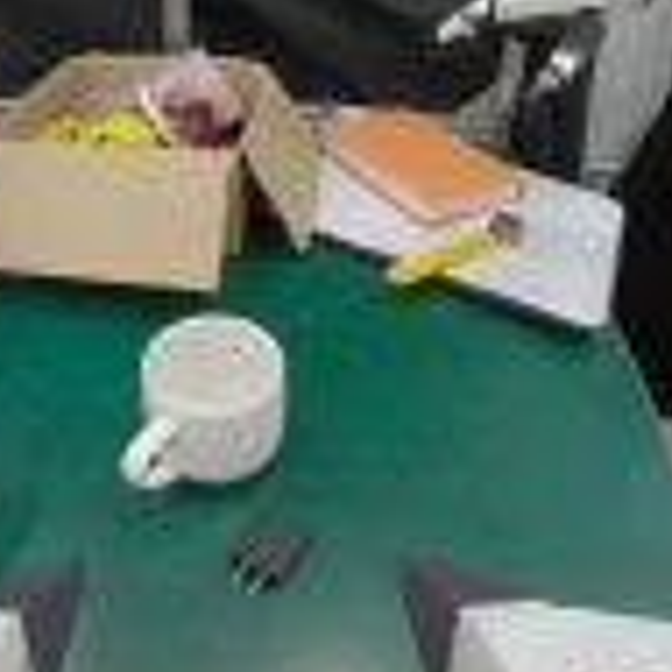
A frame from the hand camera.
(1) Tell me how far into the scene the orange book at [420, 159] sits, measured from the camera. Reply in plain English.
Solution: In this image, the depth of the orange book at [420, 159] is roughly 69.9 centimeters.
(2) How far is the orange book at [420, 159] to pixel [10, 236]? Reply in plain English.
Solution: distance from the orange book at [420, 159] to pixel [10, 236] is roughly 45.9 centimeters
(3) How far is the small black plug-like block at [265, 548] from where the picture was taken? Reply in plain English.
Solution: From the viewpoint of this photo, the small black plug-like block at [265, 548] is 35.6 centimeters away.
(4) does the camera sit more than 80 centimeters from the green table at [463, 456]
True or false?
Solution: false
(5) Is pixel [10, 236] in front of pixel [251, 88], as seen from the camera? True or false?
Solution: true
